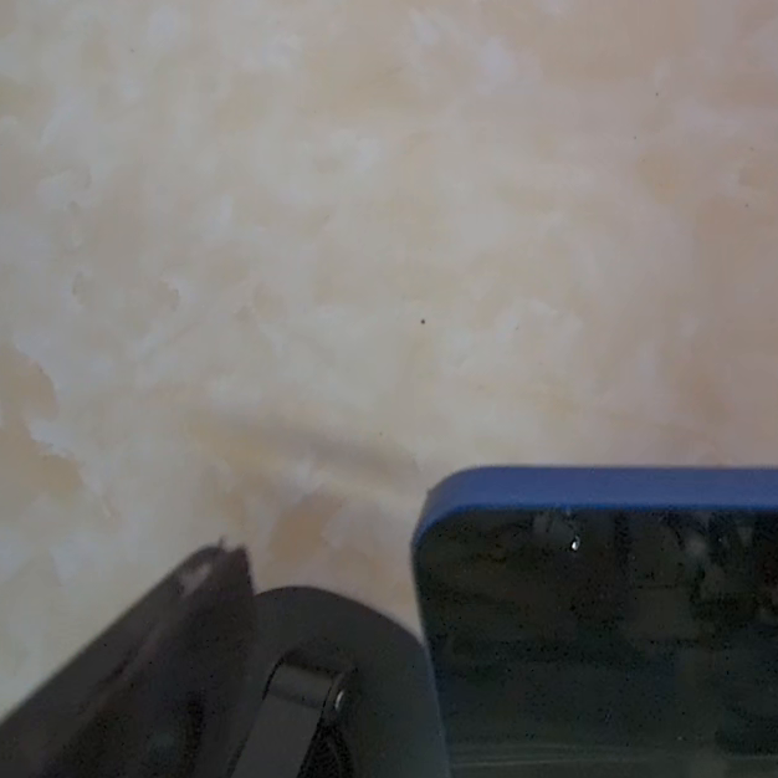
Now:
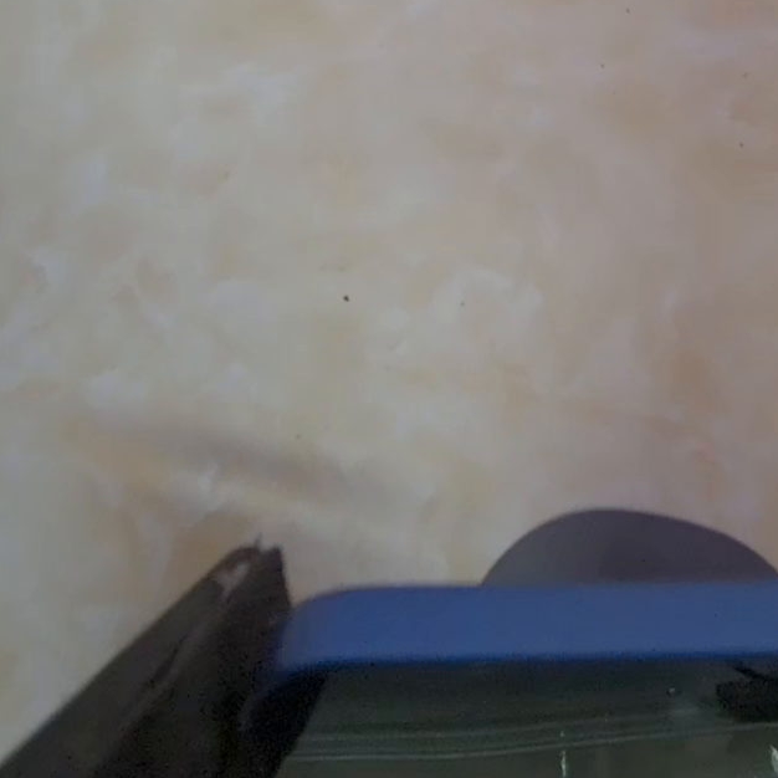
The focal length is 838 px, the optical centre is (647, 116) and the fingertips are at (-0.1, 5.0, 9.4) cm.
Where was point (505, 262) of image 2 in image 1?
[553, 295]
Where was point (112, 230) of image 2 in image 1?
[234, 261]
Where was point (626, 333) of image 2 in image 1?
[651, 356]
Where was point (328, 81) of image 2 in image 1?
[413, 145]
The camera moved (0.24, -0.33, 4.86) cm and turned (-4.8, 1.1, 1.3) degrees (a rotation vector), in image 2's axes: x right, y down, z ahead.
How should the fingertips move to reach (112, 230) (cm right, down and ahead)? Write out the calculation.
Match in image 1: (234, 261)
Lens distortion: small
With the camera's turn undone = (234, 261) rotated by (4.8, -1.1, -1.3) degrees = (221, 200)
Parallax in x = 221 - 112 = 109 px
Pixels from centre = 221 - 647 = -426 px
Depth = (focal length × move right - pixels from centre × move ahead) / parallax = (838 × 0.24 - (-426) × 4.86) / 109 = (201.12 - (-2070.36)) / 109 = 2271.48 / 109 = 20.8 cm
Right of the camera ≈ -13.3 cm
Down from the camera ≈ 2.6 cm
Offset = (right, down, depth) - fingertips = (-13.3, 2.6, 20.8) - (-0.1, 5.0, 9.4) = (-13.2, -2.4, 11.4) cm
Is that point where the fingertips would close? no
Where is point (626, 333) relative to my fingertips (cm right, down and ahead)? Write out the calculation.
Match in image 1: (651, 356)
Lens distortion: small, but non-square pixels can throw off triangulation
Depth ≈ 19.5 cm
Right of the camera ≈ -0.5 cm
Down from the camera ≈ 4.7 cm
Offset = (right, down, depth) - fingertips = (-0.5, 4.7, 19.5) - (-0.1, 5.0, 9.4) = (-0.4, -0.3, 10.1) cm
Is that point where the fingertips would close? no
